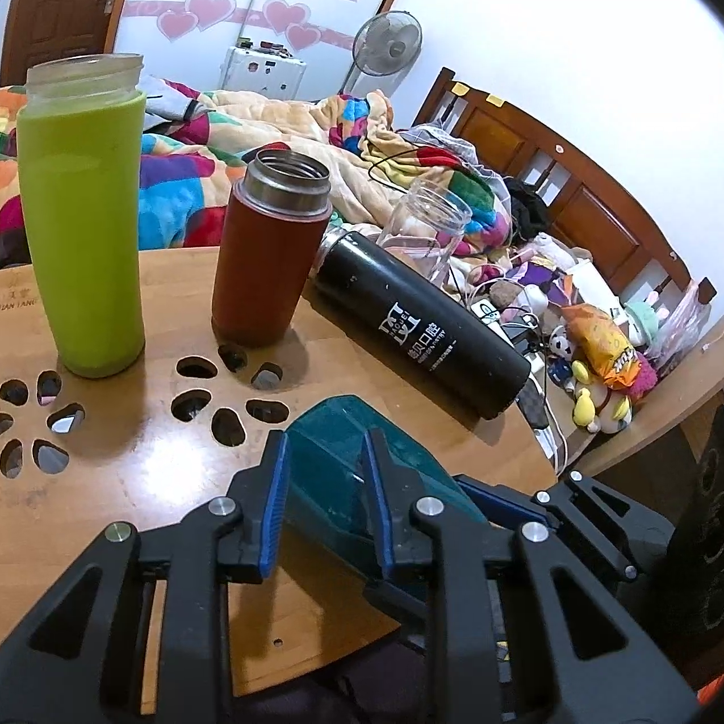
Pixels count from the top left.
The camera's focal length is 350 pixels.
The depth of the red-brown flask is 7.4 in.
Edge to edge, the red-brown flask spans 2.3 in.
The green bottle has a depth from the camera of 4.7 in.
